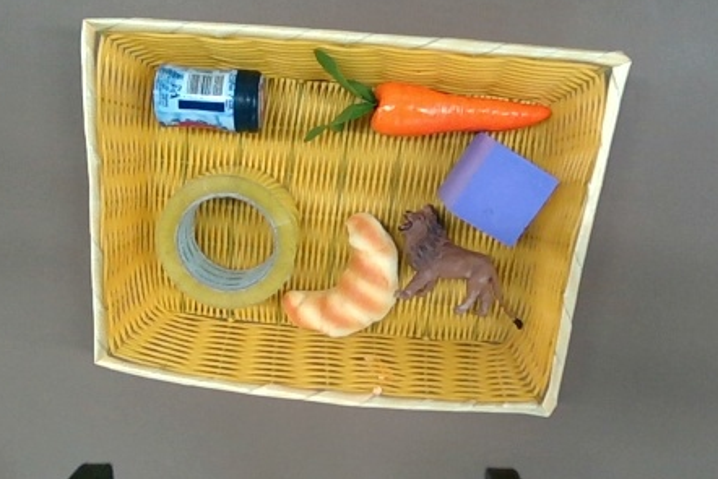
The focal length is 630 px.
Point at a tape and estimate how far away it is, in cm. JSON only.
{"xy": [215, 284], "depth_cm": 52.3}
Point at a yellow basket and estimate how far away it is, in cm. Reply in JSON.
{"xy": [428, 358], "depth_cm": 55.8}
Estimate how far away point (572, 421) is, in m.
0.594
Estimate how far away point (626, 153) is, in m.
0.522
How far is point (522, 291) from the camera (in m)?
0.548
